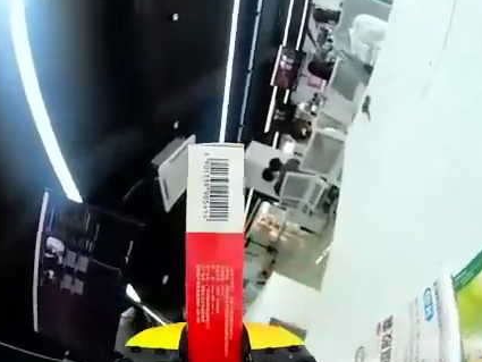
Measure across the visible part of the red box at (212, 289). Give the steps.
Actual size ≈ 2.4 cm
Edges: (186, 289), (242, 289)
Size in pixels = 242 - 186 = 56 px
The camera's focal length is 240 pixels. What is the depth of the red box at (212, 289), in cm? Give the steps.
Depth = focal length · actual size / size in pixels = 240 · 2.4 / 56 = 10.3 cm
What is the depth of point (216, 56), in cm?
323.3
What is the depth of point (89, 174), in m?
2.261
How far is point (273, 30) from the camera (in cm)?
427.8
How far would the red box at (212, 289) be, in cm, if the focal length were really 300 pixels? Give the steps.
Depth = focal length · actual size / size in pixels = 300 · 2.4 / 56 = 12.9 cm
